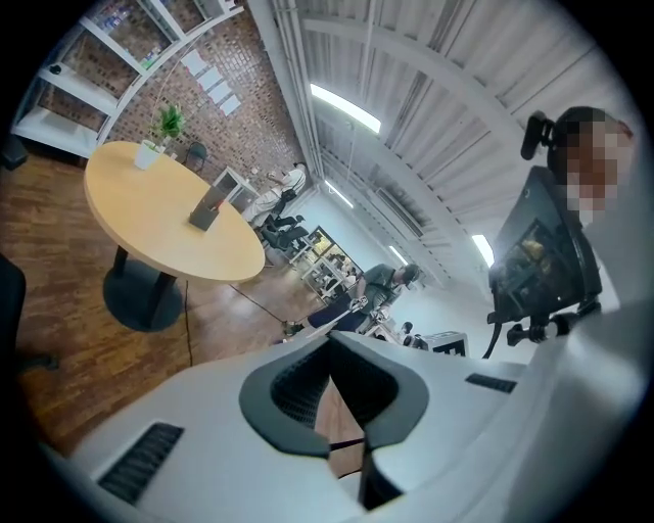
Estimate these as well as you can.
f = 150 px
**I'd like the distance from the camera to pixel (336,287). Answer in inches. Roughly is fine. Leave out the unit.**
148

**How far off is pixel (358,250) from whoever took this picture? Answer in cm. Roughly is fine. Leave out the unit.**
442

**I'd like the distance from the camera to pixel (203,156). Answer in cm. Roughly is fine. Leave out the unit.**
162

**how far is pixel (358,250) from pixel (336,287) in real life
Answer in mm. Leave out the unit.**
1334

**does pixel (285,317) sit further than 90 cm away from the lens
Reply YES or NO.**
YES

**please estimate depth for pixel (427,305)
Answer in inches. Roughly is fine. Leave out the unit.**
157

